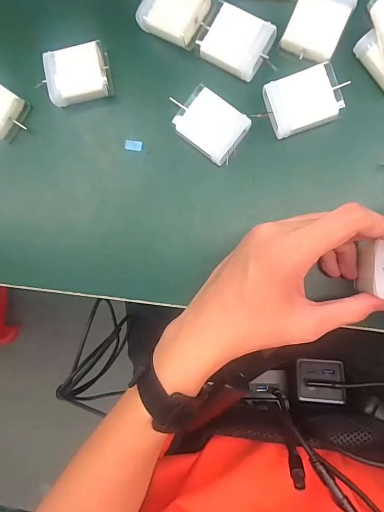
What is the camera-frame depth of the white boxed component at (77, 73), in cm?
29.3
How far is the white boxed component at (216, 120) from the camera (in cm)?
27.9
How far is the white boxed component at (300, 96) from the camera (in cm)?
26.7
